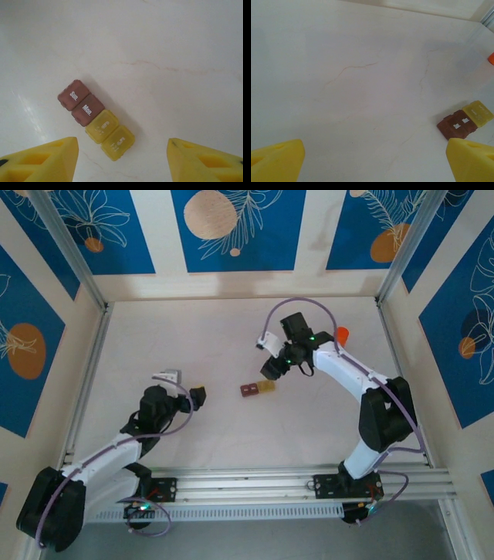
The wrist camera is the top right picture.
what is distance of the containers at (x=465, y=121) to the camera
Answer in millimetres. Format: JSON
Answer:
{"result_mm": 244}
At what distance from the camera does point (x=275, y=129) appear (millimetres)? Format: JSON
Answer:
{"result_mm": 185}
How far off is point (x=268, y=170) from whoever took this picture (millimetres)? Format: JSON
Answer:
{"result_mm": 66}
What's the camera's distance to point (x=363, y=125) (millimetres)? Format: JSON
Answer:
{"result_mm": 219}
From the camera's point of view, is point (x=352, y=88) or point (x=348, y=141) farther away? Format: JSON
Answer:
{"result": "point (x=352, y=88)"}
